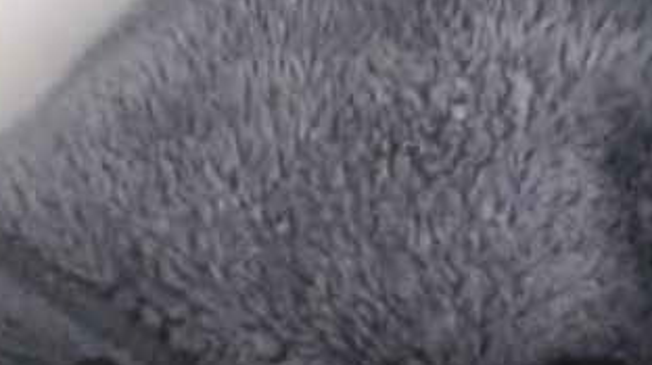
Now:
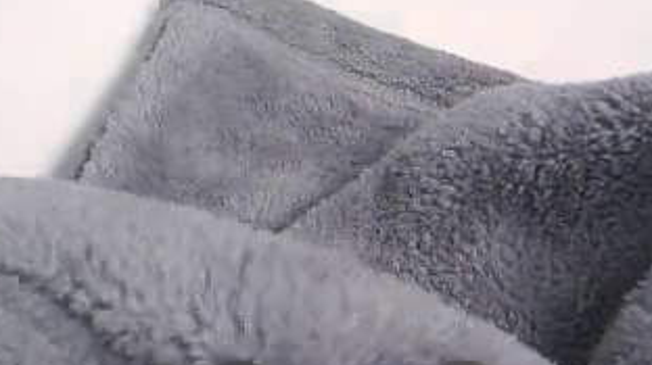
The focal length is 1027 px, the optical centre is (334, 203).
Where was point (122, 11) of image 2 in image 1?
out of view
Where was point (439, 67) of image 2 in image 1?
out of view
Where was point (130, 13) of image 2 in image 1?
out of view
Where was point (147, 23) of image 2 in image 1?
out of view
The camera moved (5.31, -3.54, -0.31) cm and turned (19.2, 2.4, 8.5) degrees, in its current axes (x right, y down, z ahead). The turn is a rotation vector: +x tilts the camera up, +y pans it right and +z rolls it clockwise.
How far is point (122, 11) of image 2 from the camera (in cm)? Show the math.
In image 1: out of view, so can't triangulate
Estimated depth ≈ 32.4 cm
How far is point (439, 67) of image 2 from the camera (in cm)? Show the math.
In image 1: out of view, so can't triangulate
Estimated depth ≈ 30.2 cm
